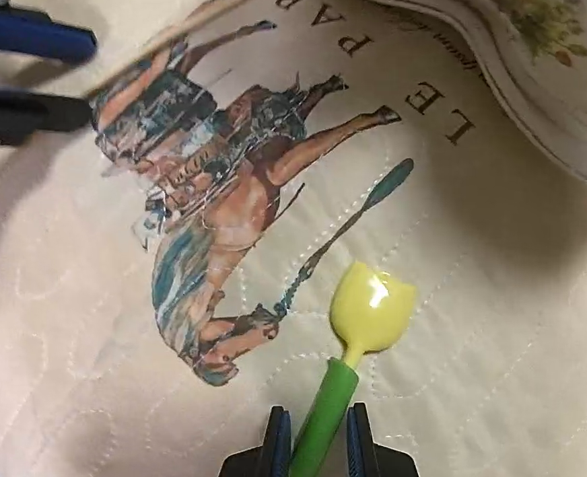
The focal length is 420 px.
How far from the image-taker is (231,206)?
0.132m

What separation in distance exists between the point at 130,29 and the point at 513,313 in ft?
0.602

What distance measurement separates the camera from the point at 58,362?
12.4cm

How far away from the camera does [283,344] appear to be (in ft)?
0.404

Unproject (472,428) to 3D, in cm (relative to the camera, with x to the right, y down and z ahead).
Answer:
(5.9, 6.1, 11.6)

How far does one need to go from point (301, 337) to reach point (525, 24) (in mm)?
115

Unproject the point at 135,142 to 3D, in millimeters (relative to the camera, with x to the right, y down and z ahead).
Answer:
(-56, -36, 137)

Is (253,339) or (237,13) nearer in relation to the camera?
(253,339)

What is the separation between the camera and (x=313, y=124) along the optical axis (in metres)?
0.138

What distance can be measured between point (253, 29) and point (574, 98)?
0.113 metres

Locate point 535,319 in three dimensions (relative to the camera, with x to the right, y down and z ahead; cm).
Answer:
(8.3, 2.5, 12.2)

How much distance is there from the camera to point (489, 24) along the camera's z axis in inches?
4.51

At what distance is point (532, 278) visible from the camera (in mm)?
125

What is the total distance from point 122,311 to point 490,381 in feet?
0.405

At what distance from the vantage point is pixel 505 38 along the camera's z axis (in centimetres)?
10.7

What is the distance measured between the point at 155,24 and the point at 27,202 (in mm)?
86

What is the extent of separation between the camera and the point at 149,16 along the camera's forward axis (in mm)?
150

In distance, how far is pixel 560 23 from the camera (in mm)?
78

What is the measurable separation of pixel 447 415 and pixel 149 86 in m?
0.156

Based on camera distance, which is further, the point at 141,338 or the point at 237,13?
the point at 237,13
